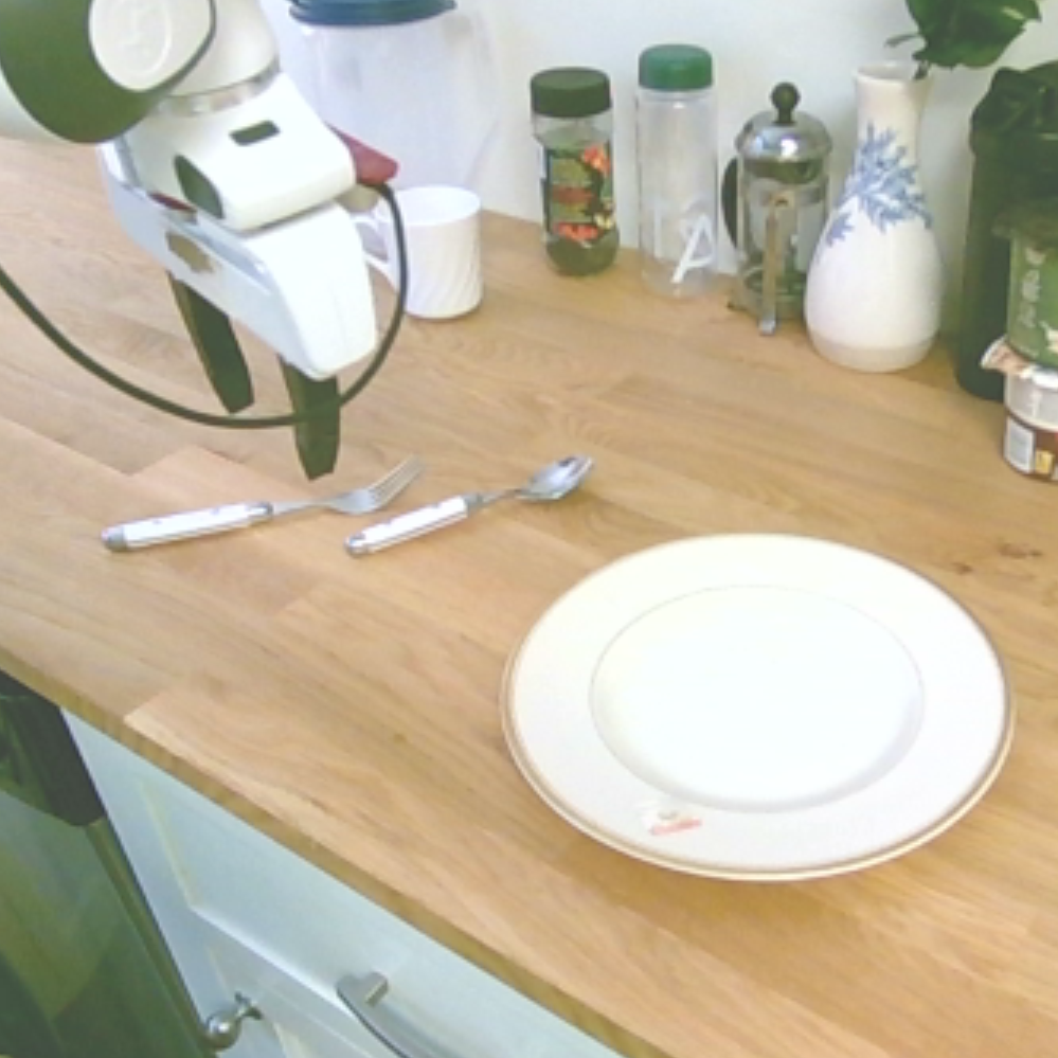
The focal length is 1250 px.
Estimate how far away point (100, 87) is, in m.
0.459
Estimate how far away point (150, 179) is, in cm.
56.8
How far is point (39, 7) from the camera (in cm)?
43.3
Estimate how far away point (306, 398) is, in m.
0.655
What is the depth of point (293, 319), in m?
0.579
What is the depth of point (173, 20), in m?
0.480
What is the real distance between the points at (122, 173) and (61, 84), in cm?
13.4
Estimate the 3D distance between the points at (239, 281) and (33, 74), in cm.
16.9
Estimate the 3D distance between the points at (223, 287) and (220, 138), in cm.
9.3
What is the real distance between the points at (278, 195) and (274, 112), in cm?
4.8
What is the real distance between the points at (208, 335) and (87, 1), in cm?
27.8
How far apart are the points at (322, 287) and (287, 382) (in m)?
0.088
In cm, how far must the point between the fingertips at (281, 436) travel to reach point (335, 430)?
6.0
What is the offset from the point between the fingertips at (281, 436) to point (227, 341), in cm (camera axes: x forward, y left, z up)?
-1.2, 2.7, 5.3
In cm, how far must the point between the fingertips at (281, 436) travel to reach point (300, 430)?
6.4
